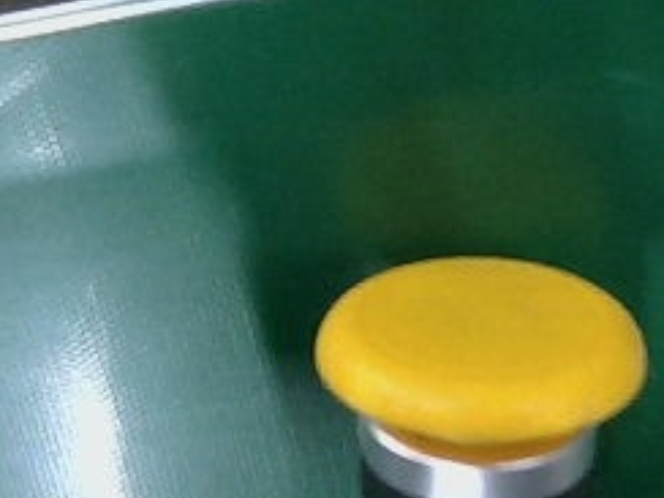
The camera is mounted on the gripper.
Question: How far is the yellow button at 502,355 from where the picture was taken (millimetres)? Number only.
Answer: 150

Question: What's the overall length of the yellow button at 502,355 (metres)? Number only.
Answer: 0.040

